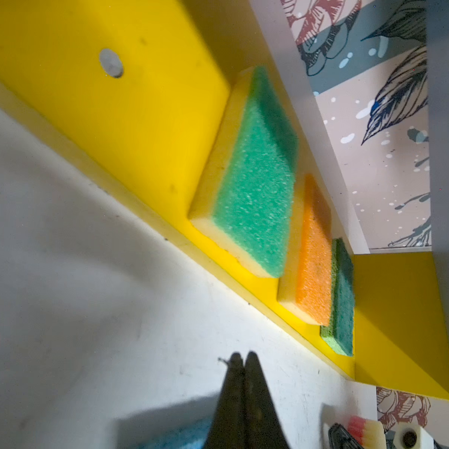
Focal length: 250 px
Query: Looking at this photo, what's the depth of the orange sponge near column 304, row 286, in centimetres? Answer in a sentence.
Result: The orange sponge near column 304, row 286 sits 19.0 centimetres from the camera.
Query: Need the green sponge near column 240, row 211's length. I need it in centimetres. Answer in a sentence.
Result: Judging from the image, the green sponge near column 240, row 211 is about 11.6 centimetres long.
